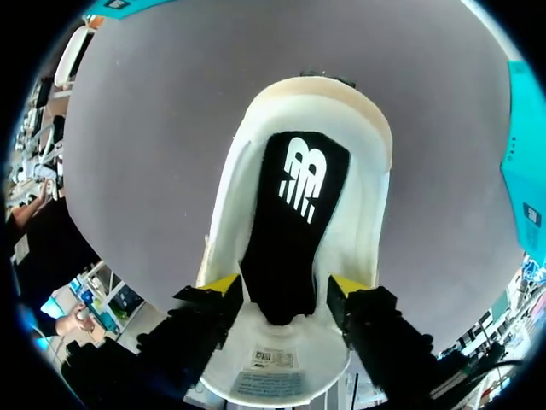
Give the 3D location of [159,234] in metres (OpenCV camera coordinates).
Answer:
(-0.188, 0.036, 0.216)

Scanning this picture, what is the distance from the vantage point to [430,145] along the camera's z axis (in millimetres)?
132

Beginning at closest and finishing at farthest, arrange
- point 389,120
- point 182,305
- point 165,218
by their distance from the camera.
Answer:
point 182,305 < point 389,120 < point 165,218

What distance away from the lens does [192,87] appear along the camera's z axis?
137 millimetres

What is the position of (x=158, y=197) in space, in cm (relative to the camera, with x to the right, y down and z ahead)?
(-16.7, -1.6, 19.2)

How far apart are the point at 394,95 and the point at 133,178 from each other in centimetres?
33.4

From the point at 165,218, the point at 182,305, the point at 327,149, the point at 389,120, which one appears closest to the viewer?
the point at 182,305

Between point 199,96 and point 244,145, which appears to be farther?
point 199,96

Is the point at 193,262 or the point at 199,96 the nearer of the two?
the point at 199,96

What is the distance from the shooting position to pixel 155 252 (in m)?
0.234

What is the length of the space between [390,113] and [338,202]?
0.104 metres

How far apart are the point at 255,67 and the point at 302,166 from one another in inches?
4.30

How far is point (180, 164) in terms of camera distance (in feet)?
0.562

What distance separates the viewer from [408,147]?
138 mm

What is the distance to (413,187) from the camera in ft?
0.499

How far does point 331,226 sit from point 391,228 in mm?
95

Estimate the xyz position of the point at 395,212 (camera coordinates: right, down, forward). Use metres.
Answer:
(0.116, 0.002, 0.165)

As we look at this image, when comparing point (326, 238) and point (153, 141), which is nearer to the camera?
point (326, 238)

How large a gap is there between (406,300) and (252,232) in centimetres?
26.7

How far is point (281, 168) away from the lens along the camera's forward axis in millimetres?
123

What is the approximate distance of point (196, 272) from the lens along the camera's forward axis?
0.233 meters

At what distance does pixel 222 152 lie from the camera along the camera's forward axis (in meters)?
0.162

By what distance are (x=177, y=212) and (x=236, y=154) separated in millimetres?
170
